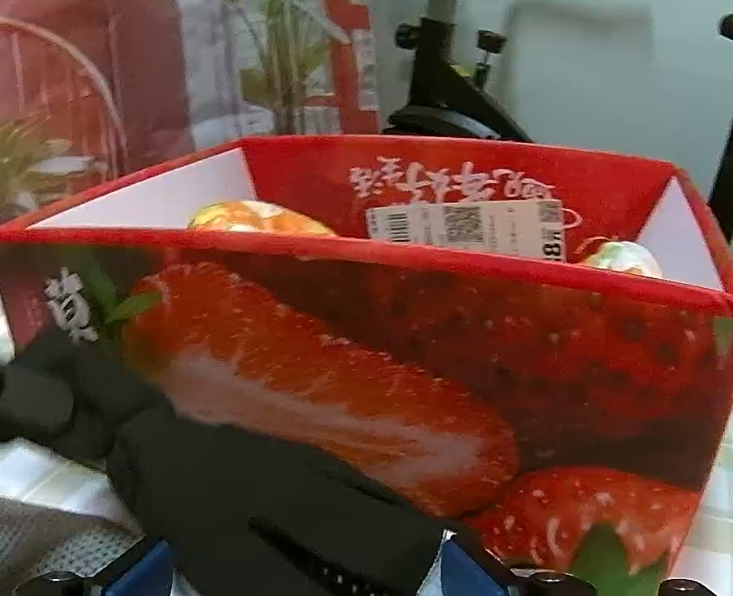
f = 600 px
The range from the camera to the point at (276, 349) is 7.8 inches.
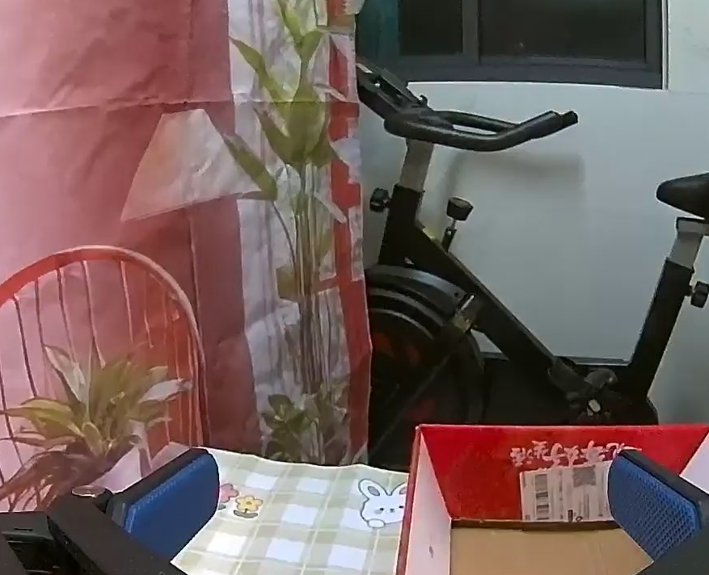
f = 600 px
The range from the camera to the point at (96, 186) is 23.9 inches.
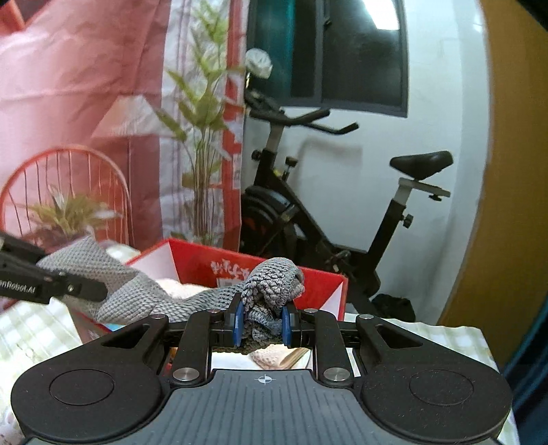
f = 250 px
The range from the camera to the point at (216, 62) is 30.4 inches.
